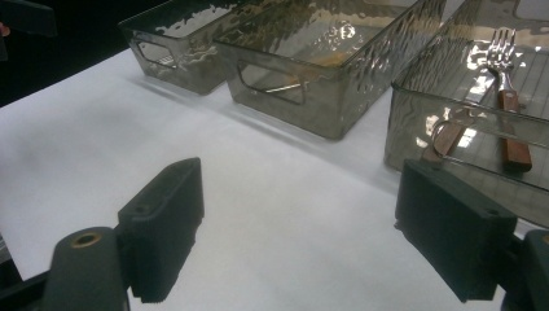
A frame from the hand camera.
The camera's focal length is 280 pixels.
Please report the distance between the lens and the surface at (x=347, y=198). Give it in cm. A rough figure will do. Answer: 22 cm
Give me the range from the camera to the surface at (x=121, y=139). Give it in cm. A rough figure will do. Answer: 32 cm
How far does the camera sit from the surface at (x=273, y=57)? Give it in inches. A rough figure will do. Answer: 10 in
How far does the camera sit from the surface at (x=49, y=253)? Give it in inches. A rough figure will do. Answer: 9 in
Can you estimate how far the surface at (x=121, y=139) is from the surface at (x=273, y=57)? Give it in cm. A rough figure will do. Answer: 20 cm
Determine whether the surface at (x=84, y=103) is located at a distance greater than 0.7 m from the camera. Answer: no
